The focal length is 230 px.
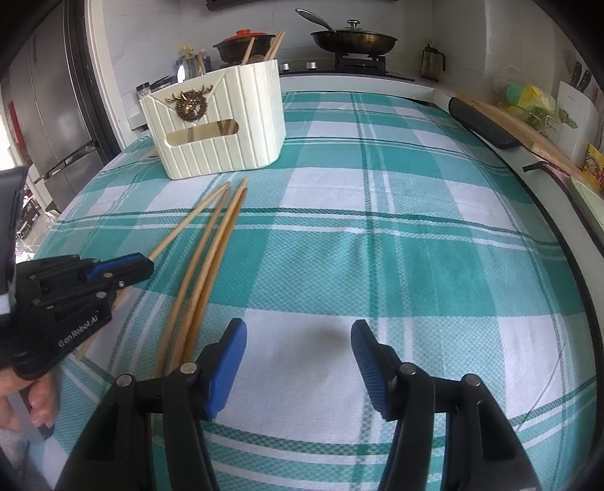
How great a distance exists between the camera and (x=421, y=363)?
112mm

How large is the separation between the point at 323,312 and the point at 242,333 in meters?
0.052

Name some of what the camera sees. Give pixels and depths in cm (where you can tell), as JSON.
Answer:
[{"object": "clay pot", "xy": [243, 45]}, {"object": "wok", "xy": [353, 39]}, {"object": "holder", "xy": [226, 150], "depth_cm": 23.5}, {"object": "cutting board", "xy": [520, 128]}, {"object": "loose chopsticks", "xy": [209, 259], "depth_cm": 16.9}]

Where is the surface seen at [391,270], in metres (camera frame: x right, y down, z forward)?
(0.066, 0.007, 0.154)

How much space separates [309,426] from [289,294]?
3.26 inches

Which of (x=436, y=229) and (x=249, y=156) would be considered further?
(x=249, y=156)

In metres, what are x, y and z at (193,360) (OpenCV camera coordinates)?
(-0.065, 0.061, 0.123)

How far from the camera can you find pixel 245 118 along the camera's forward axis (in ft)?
0.666

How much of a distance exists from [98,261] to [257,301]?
137mm

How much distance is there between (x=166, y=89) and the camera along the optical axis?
167 millimetres

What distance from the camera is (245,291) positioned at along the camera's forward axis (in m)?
0.154

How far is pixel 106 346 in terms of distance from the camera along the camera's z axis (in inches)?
4.95

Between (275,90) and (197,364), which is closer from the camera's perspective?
(197,364)

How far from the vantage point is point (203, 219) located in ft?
0.677

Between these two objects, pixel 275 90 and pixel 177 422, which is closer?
pixel 177 422

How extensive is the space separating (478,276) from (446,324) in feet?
0.186

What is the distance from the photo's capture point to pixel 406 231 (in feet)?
0.576

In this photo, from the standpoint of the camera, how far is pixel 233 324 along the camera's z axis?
109mm
